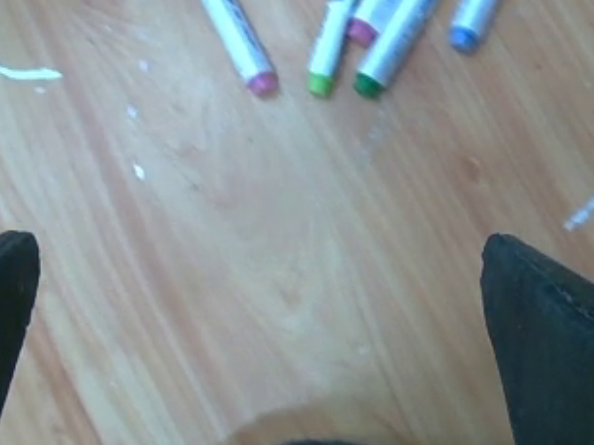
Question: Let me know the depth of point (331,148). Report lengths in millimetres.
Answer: 313

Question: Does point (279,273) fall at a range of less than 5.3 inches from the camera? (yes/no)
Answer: no

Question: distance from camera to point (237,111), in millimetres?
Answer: 320

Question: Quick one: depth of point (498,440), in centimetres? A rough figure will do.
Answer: 30

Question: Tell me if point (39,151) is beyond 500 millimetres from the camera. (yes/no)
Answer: no

